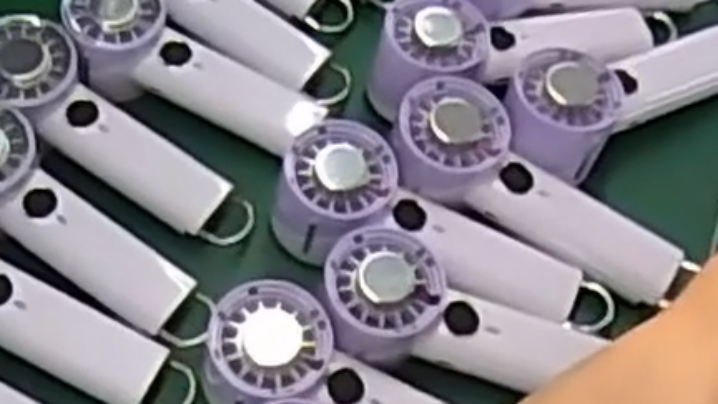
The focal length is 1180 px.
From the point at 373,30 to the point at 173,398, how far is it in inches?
11.42

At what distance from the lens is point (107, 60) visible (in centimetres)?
70.0

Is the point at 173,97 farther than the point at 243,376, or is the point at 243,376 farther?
the point at 173,97

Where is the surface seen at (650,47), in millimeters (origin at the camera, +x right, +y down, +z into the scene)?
(185, -99, 770)

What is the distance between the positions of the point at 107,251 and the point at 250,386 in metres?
0.126

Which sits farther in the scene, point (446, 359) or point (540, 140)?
point (540, 140)

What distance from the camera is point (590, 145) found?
2.256 ft

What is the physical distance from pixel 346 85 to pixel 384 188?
4.41 inches

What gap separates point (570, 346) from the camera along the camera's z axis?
63.5 centimetres

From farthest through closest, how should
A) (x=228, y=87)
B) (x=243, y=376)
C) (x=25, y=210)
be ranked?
(x=228, y=87) > (x=25, y=210) > (x=243, y=376)

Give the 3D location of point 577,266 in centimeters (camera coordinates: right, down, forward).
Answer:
(12.1, 3.6, 67.0)

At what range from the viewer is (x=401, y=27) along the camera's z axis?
701 millimetres

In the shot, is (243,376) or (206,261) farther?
(206,261)

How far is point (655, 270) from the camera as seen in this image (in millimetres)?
674

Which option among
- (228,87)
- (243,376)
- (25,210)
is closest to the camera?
(243,376)

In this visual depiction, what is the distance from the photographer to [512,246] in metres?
0.668

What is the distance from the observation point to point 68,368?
0.621 meters

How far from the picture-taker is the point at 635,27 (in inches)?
30.45

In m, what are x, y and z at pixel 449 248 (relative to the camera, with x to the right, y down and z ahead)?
(0.049, 0.026, 0.655)

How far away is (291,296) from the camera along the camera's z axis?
0.604 metres

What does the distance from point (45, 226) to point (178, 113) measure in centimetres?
11.4

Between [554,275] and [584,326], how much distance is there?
3.3 cm

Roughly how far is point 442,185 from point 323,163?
71 millimetres
